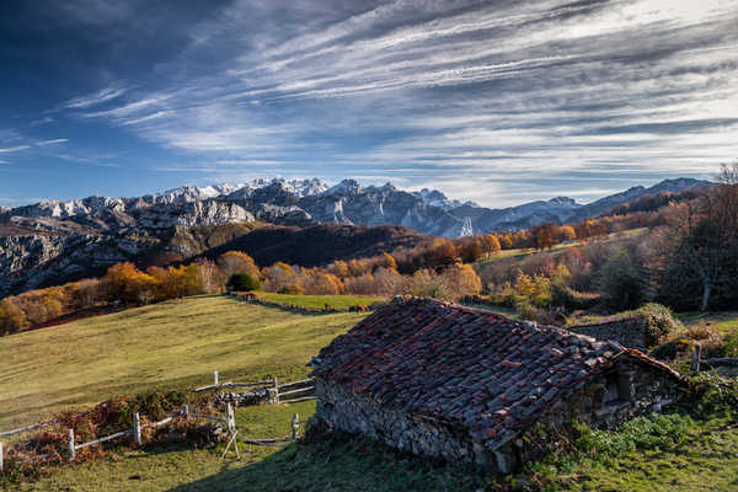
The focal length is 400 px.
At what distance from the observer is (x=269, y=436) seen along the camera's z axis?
1789cm

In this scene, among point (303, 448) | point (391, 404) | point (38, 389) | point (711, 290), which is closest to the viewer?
point (391, 404)

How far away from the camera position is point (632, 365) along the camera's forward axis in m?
9.30

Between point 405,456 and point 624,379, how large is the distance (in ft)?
17.7

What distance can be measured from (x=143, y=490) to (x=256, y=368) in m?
15.0

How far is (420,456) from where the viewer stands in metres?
9.35

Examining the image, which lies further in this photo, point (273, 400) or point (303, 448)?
point (273, 400)

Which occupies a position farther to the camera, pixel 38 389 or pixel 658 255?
pixel 658 255

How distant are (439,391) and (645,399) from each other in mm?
4984

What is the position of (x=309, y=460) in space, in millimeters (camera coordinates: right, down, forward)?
(-1736, 6246, 11750)

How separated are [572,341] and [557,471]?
2993mm

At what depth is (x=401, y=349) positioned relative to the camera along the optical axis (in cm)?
1184

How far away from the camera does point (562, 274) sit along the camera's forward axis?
5738cm

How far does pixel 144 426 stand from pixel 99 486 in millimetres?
3610

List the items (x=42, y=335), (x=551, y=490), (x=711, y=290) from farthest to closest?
1. (x=42, y=335)
2. (x=711, y=290)
3. (x=551, y=490)

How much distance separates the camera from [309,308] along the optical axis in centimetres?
5197

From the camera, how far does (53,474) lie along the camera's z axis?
1492cm

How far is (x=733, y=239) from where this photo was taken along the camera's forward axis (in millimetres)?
35656

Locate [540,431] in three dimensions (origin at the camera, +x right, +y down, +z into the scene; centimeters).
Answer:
(337, 364, 794)

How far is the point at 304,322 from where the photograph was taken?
44.0m

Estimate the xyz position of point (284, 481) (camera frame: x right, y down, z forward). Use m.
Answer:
(-2.31, 6.46, 11.08)

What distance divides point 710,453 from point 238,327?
4307 centimetres

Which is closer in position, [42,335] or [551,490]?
[551,490]
